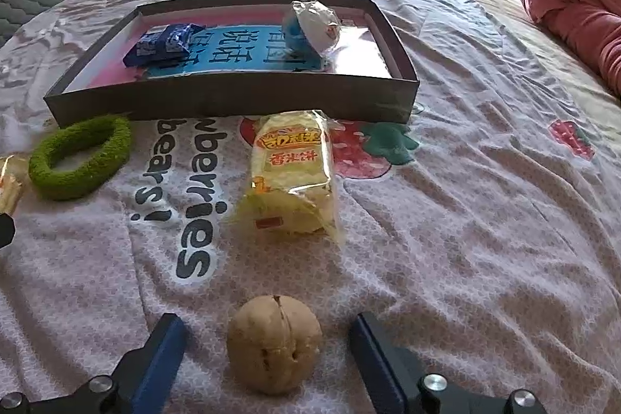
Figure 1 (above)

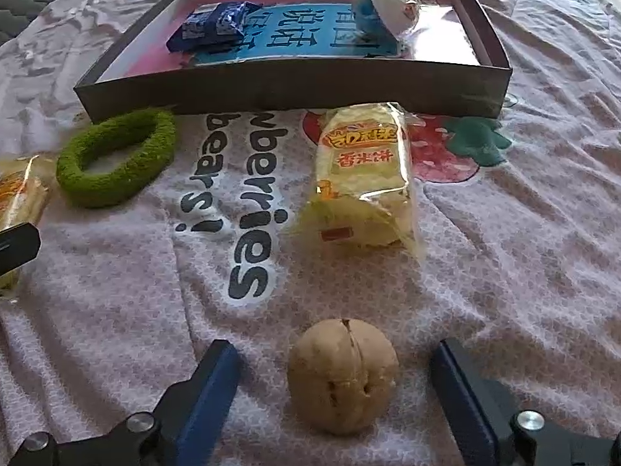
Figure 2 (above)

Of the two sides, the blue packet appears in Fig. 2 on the left.
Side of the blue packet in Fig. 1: left.
